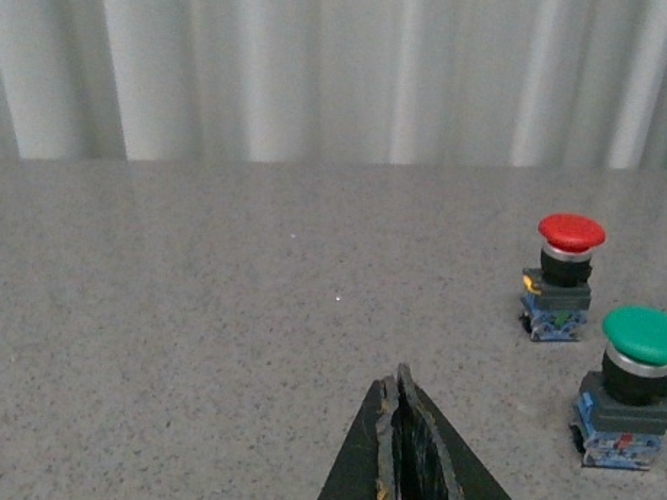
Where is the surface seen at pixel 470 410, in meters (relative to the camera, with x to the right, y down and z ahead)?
(0.075, 0.088, 0.314)

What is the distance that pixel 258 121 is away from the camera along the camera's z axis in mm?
655

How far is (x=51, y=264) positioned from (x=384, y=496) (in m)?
0.454

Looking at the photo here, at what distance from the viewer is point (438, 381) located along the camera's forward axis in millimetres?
335

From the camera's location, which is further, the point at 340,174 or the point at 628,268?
the point at 340,174

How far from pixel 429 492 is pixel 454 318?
328mm

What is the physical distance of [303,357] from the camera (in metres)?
0.355

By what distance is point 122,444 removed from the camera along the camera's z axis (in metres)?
0.291

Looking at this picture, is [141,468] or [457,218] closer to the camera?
[141,468]

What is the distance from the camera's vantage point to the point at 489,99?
65.0 cm

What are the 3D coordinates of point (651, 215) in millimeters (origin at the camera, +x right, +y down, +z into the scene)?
(303, -33, 549)

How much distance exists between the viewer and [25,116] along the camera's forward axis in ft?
2.171

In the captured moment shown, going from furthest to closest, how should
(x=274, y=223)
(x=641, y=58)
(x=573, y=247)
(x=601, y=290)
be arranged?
(x=641, y=58), (x=274, y=223), (x=601, y=290), (x=573, y=247)

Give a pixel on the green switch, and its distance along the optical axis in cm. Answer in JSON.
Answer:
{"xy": [634, 389], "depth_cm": 25.4}

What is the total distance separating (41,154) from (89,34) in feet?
0.490

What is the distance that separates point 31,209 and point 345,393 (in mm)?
396

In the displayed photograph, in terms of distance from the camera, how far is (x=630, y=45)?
618 millimetres

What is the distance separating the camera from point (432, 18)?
0.605m
